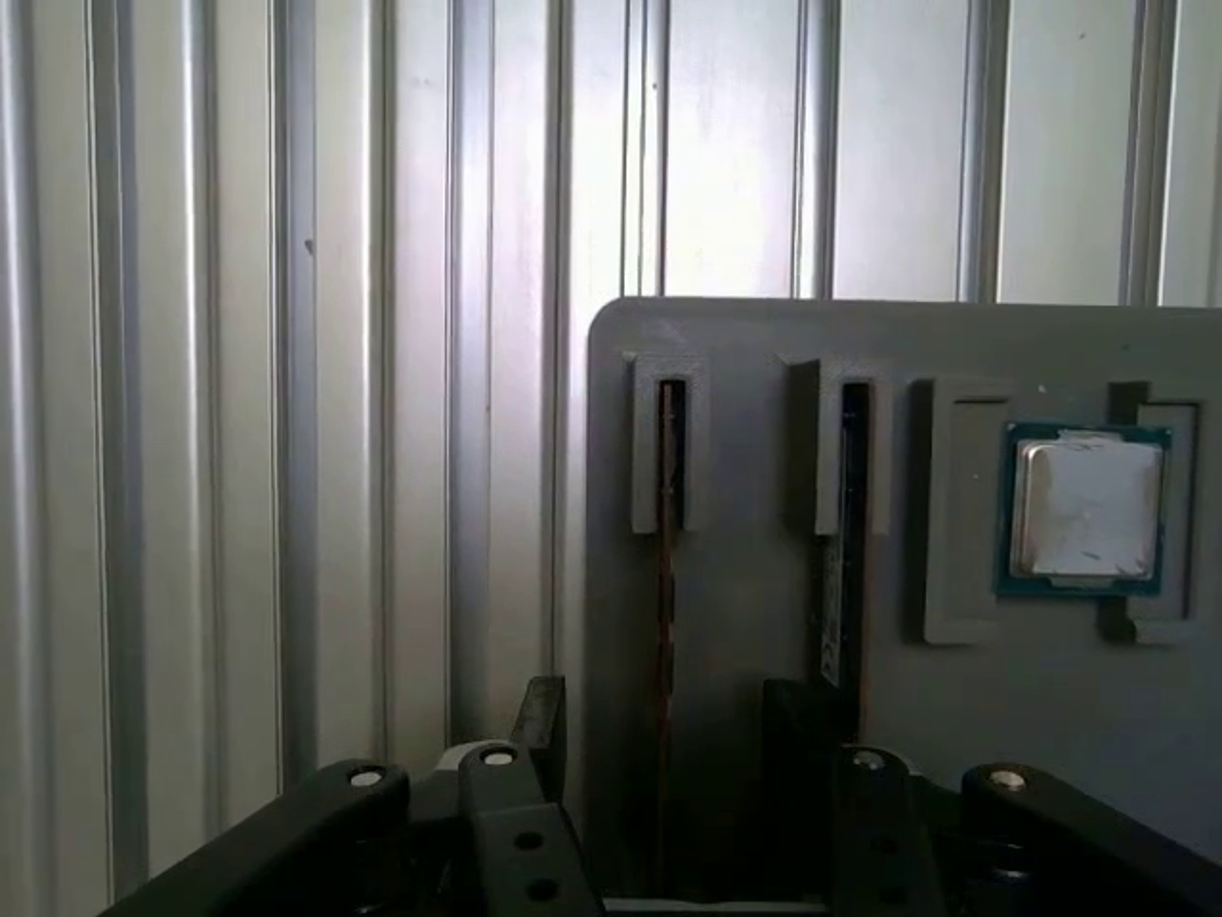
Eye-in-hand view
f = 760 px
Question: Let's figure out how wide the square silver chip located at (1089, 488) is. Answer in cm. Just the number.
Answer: 3.2

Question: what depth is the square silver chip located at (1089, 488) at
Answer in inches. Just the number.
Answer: 6.3

